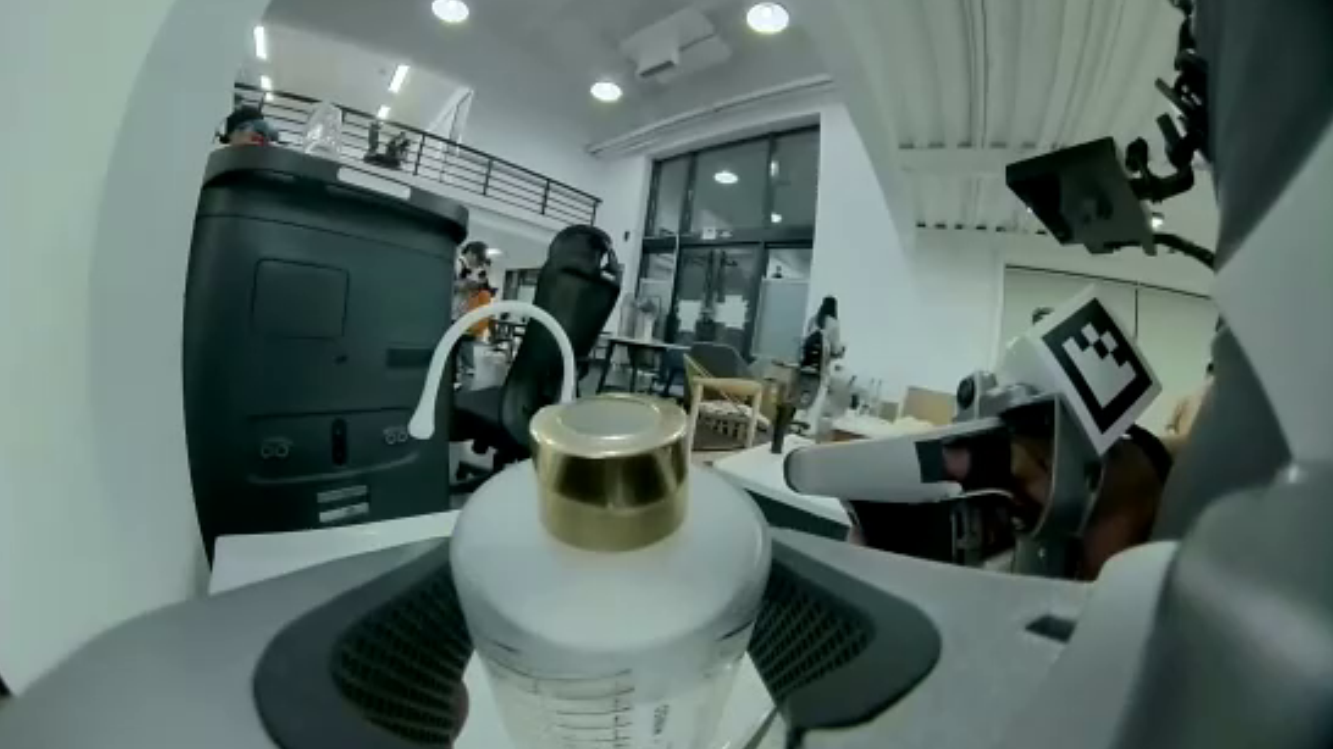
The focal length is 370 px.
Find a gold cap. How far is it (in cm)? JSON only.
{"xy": [611, 467], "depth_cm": 5.4}
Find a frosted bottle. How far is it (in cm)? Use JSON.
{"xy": [611, 650], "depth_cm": 5.2}
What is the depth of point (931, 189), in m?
2.506
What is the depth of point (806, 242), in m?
4.591
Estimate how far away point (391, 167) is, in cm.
431.6
